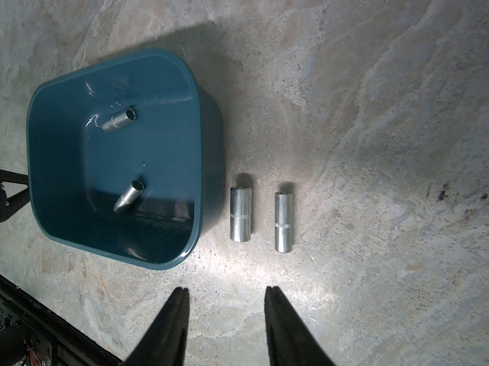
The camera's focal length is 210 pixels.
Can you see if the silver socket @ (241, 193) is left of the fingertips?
No

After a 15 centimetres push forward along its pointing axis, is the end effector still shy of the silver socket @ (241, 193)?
No

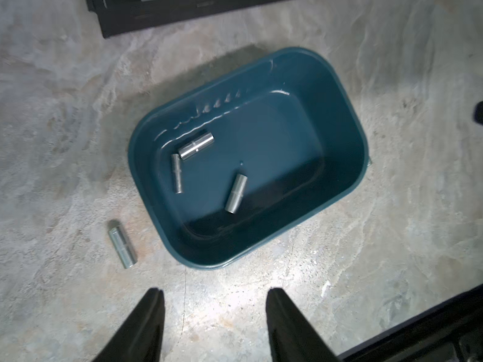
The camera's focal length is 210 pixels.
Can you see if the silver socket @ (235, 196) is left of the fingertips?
No

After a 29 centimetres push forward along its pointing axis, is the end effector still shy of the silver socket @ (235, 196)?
No

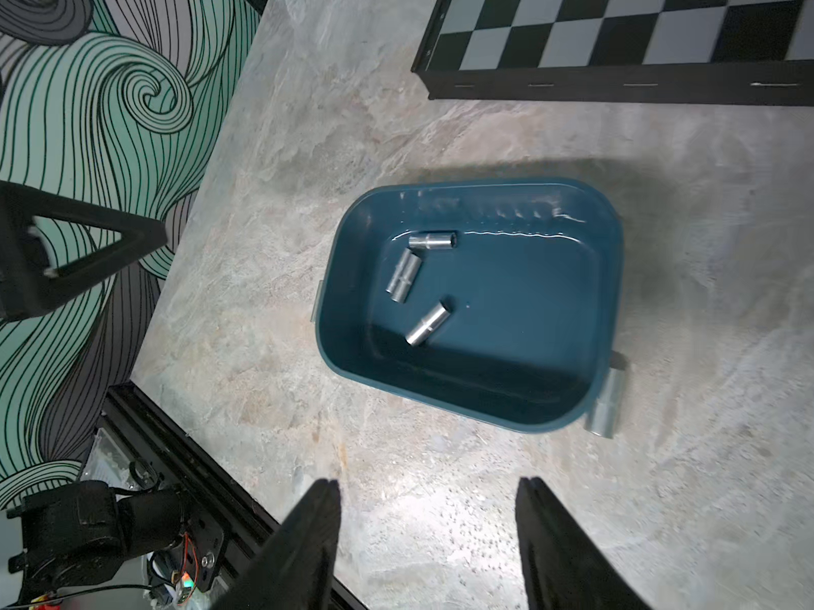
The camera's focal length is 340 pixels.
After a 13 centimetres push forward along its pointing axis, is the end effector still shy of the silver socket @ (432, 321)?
Yes

